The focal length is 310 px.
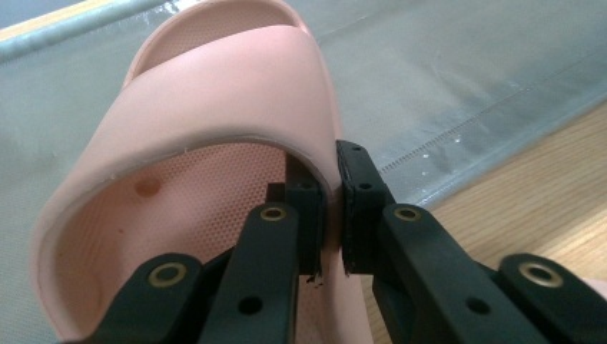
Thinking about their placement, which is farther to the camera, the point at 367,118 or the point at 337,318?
the point at 367,118

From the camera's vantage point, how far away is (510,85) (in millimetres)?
187

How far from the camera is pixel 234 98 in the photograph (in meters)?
0.087

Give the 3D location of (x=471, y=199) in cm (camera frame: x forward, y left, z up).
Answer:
(15.6, -8.5, -1.4)

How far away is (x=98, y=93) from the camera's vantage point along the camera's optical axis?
20.7 cm

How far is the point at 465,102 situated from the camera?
0.603 ft

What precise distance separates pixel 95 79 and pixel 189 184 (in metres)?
0.135

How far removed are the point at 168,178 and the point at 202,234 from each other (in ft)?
0.100

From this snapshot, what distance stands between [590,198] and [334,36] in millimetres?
175

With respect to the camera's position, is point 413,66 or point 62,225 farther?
point 413,66

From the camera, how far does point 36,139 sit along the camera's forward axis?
0.191 m

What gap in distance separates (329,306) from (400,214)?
3.8 centimetres

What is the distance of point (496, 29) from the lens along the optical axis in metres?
0.212

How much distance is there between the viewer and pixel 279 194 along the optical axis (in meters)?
0.092

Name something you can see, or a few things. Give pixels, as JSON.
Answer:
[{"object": "pink slipper", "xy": [216, 93]}]

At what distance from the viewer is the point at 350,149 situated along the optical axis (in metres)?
0.106

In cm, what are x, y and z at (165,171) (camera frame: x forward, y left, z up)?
(14.2, 6.3, 0.0)

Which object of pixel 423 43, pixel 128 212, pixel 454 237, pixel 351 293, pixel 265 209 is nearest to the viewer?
pixel 265 209
